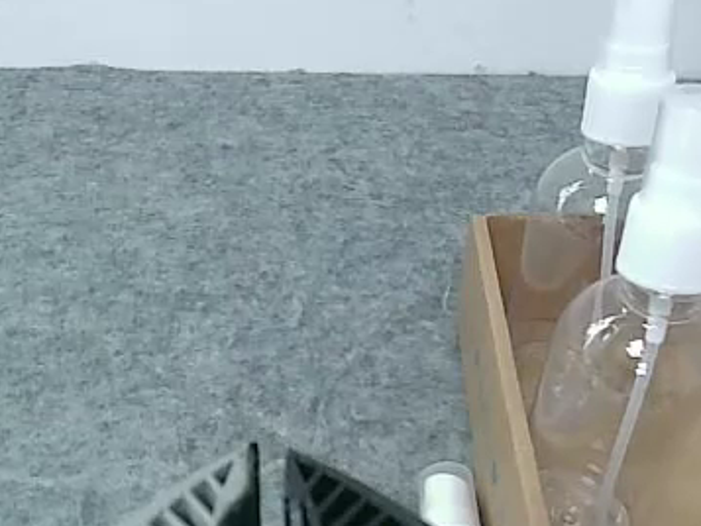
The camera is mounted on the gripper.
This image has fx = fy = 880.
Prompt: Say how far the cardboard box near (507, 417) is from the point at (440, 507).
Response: Approx. 0.044 m.

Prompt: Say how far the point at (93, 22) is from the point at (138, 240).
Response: Approx. 0.170 m.

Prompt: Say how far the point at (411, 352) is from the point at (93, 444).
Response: Approx. 0.128 m.

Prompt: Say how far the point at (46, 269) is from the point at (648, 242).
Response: Approx. 0.269 m.

